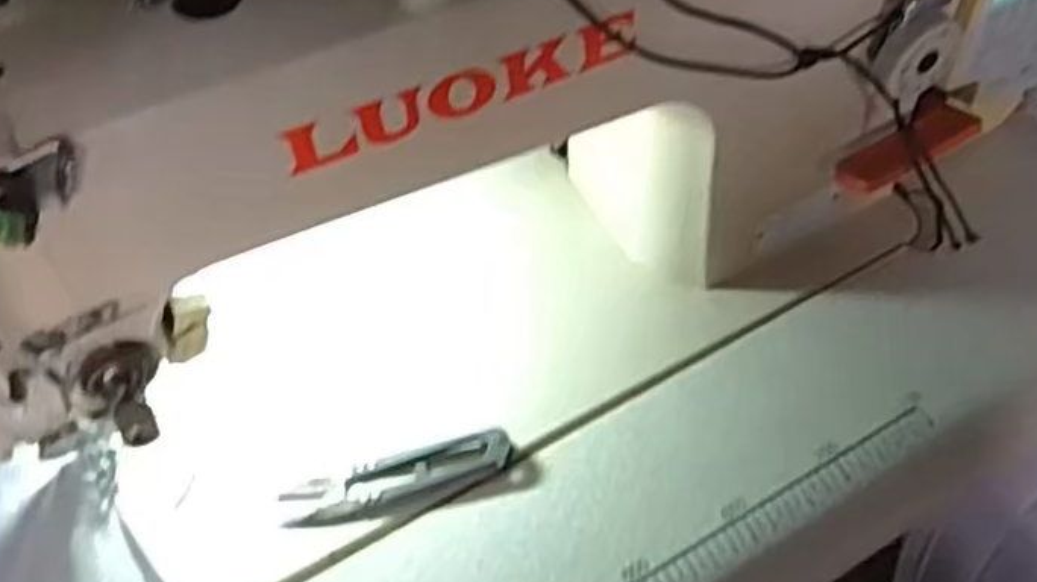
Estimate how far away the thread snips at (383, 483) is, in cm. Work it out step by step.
Edges: (283, 518), (516, 446)
Real span ~ 10.7 cm
Span in the image = sqrt((516 - 283)**2 + (518 - 446)**2) = 244 px
Focal length ~ 1000 px
Distance = focal length * real span / span in the image = 1000 * 10.7 / 244 = 43.9 cm
